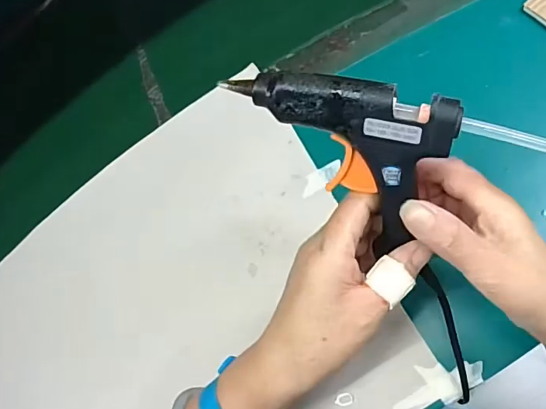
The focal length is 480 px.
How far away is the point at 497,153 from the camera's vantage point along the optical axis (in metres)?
0.369

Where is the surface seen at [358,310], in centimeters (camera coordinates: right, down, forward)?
(4.5, 5.7, 25.1)

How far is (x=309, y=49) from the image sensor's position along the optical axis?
464 mm

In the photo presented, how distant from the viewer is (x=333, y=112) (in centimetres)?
23.7

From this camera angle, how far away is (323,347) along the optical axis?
25.0cm

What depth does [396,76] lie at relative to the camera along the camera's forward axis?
1.381 ft

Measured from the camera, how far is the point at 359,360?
361 millimetres

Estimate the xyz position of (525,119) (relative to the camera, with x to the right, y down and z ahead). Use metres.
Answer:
(0.217, -0.077, 0.369)

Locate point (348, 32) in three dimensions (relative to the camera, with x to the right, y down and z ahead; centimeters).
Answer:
(7.0, -17.4, 45.8)

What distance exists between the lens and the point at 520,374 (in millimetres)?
445

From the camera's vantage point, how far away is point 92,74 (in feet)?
1.865

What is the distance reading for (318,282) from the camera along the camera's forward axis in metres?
0.251
